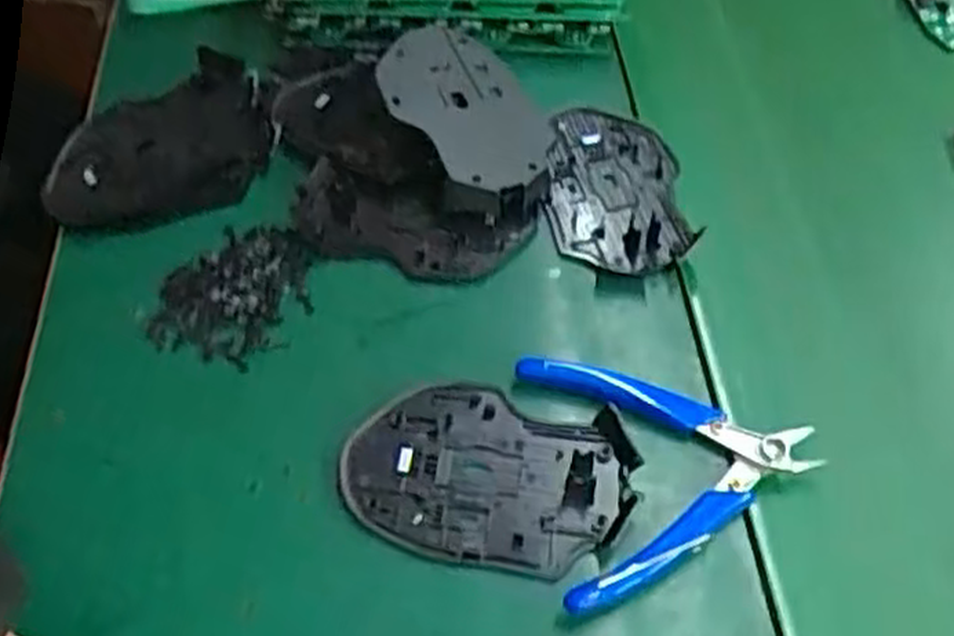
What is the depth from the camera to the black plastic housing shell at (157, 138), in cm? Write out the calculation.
Edge pixels: (48, 215), (258, 81)
True size across the view: about 12.7 cm
Apparent size = sqrt((258 - 48)^2 + (215 - 81)^2) = 249 px
Focal length: about 950 px
Distance = focal length * true size / apparent size = 950 * 12.7 / 249 = 48.5 cm
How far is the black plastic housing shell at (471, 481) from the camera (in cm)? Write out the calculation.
Edge pixels: (340, 451), (634, 504)
True size across the view: about 12.3 cm
Apparent size = sqrt((634 - 340)^2 + (504 - 451)^2) = 299 px
Distance = focal length * true size / apparent size = 950 * 12.3 / 299 = 39.1 cm
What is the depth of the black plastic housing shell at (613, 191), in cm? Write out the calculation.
Edge pixels: (616, 114), (618, 275)
True size across the view: about 8.3 cm
Apparent size = sqrt((618 - 616)^2 + (275 - 114)^2) = 161 px
Distance = focal length * true size / apparent size = 950 * 8.3 / 161 = 49.0 cm
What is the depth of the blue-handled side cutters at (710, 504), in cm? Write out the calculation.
Edge pixels: (515, 366), (824, 463)
True size across the view: about 13.3 cm
Apparent size = sqrt((824 - 515)^2 + (463 - 366)^2) = 324 px
Distance = focal length * true size / apparent size = 950 * 13.3 / 324 = 39.0 cm
